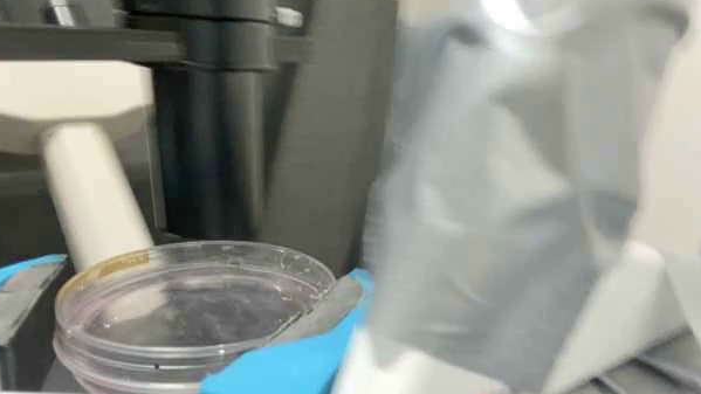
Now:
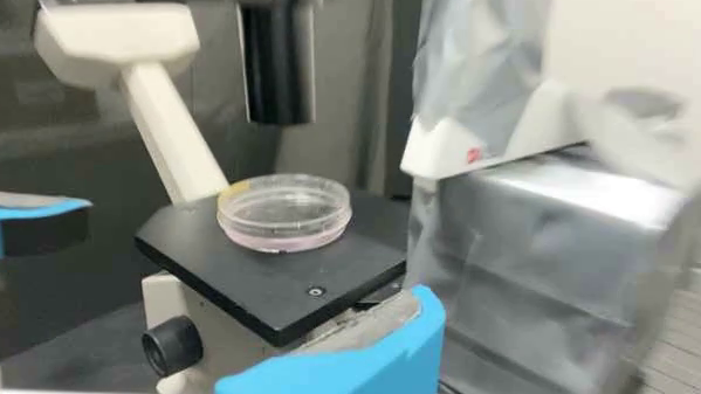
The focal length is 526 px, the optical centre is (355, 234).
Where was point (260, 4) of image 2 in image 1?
[171, 64]
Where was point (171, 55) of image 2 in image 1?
[116, 115]
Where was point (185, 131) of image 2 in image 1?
[113, 214]
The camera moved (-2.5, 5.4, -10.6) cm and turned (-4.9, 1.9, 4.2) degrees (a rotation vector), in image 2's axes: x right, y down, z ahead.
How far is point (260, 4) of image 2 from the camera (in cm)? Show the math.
Match in image 1: (171, 64)
Lens distortion: small
Without the rotation = (171, 64) rotated by (4.9, -1.9, -4.2) degrees = (131, 26)
Parallax in x = 131 - 260 = -129 px
Pixels from centre = 131 - 355 = -224 px
Depth = (focal length * move right - pixels from centre * move ahead) / parallax = (526 * (-2.5) - (-224) * (-10.6)) / (-129) = (-1315 - 2374.4) / (-129) = -3689.4 / (-129) = 28.6 cm
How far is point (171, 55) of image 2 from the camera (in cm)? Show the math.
Match in image 1: (116, 115)
Lens distortion: small
Without the rotation = (116, 115) rotated by (4.9, -1.9, -4.2) degrees = (79, 84)
Parallax in x = 79 - 171 = -92 px
Pixels from centre = 79 - 355 = -276 px
Depth = (focal length * move right - pixels from centre * move ahead) / parallax = (526 * (-2.5) - (-276) * (-10.6)) / (-92) = (-1315 - 2925.6) / (-92) = -4240.6 / (-92) = 46.1 cm
